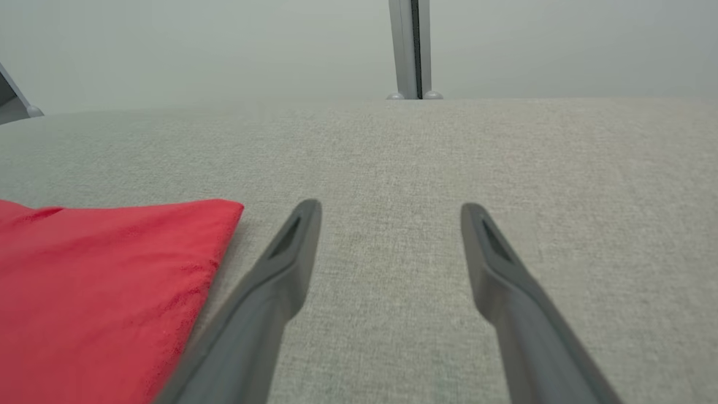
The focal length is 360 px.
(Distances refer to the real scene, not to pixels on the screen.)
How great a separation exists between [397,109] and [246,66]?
474 millimetres

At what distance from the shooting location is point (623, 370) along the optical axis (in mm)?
134

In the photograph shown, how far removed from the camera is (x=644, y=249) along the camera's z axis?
0.567 ft

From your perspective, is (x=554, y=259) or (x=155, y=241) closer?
(x=554, y=259)

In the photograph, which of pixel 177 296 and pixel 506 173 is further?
pixel 506 173

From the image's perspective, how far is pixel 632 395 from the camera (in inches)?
4.99

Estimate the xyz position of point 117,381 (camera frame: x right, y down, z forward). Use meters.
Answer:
(-0.096, 0.072, 0.151)

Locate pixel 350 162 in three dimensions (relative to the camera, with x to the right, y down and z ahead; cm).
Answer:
(-0.6, -3.1, 27.8)

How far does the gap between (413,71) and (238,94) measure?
1.204ft

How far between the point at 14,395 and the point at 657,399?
24.9 centimetres

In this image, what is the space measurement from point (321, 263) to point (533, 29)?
1.783 feet

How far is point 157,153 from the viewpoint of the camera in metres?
0.344

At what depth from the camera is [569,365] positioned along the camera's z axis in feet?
0.195

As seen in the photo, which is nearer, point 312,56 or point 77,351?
point 77,351

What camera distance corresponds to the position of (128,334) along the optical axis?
0.538 ft

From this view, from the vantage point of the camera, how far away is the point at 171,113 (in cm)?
44.9

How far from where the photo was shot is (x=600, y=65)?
53.6 centimetres

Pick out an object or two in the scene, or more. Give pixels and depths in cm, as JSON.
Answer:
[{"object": "garment", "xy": [61, 328], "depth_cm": 16.8}]
